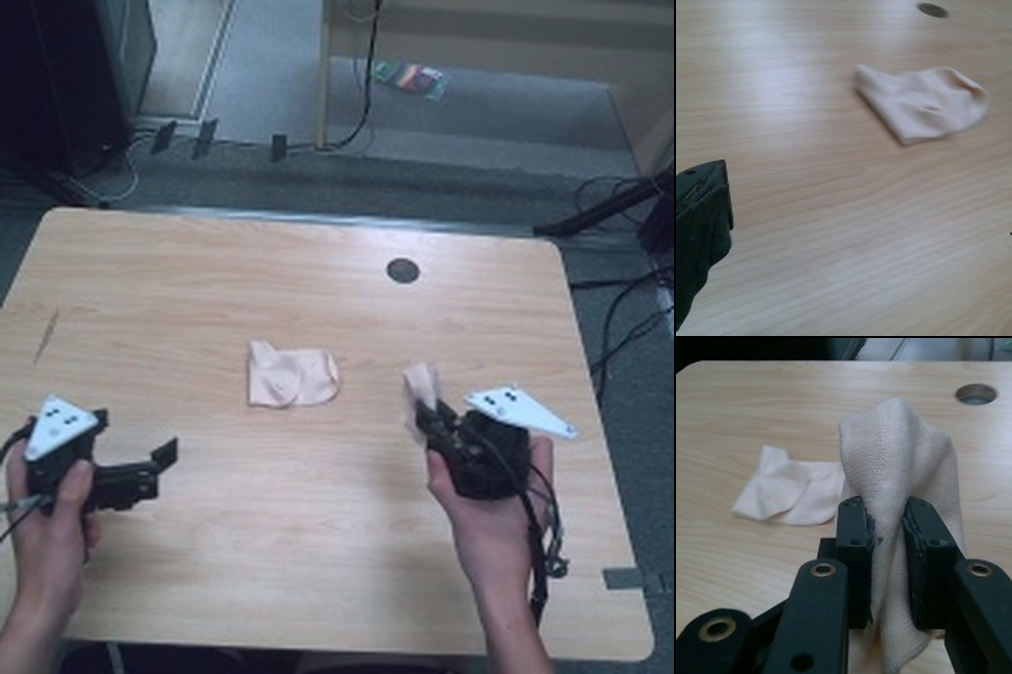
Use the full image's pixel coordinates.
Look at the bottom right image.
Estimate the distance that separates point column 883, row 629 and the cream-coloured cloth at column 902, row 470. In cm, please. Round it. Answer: 5 cm
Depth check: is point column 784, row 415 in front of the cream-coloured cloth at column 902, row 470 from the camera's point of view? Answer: nope
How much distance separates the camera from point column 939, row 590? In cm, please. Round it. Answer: 8 cm
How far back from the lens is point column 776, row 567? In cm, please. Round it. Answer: 26 cm
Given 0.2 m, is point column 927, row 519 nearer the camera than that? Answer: yep
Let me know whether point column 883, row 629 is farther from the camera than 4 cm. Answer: yep
